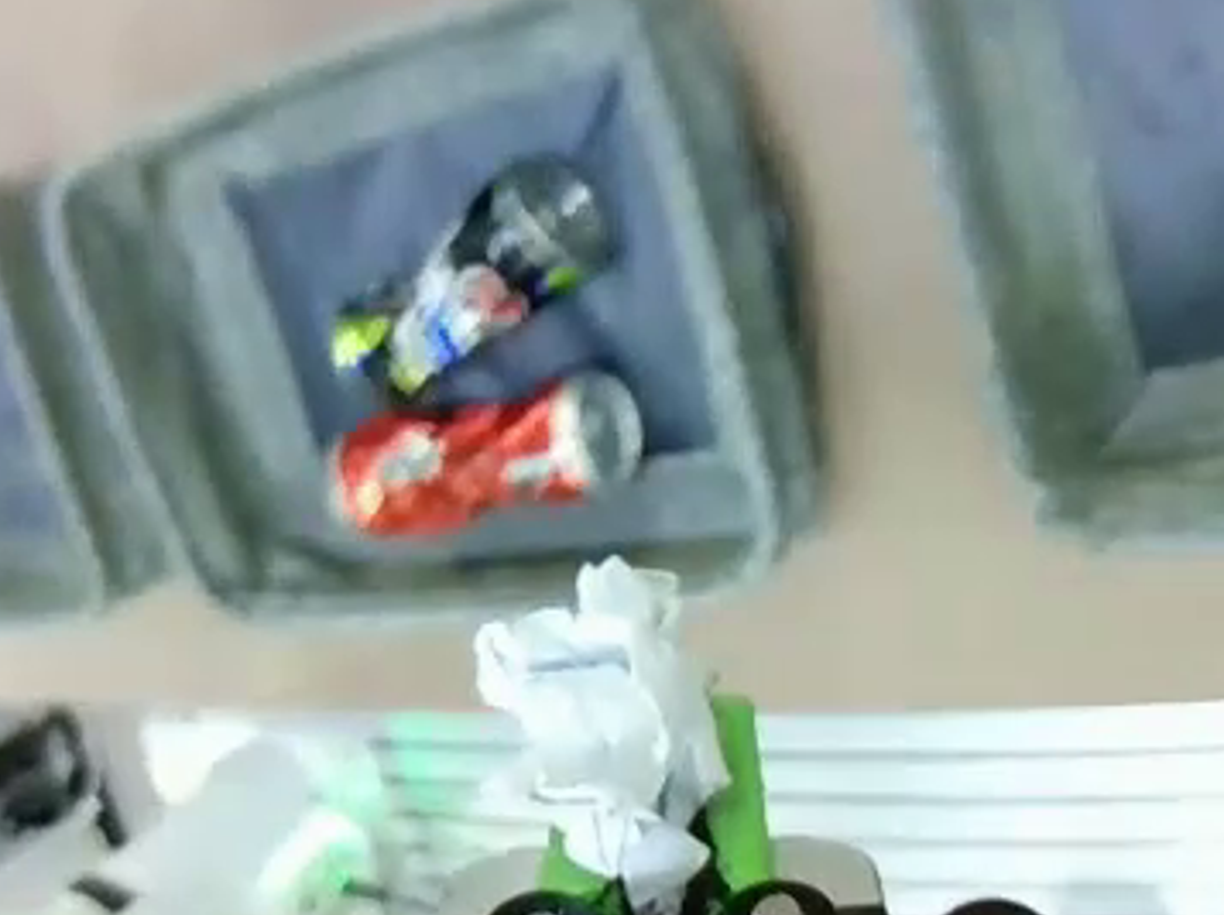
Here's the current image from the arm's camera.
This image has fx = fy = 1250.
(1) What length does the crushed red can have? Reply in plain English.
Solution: close to 13.1 cm
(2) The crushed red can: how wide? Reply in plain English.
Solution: I'd estimate 4.1 cm.
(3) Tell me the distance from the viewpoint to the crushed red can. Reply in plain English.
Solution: About 50.6 cm from the camera.
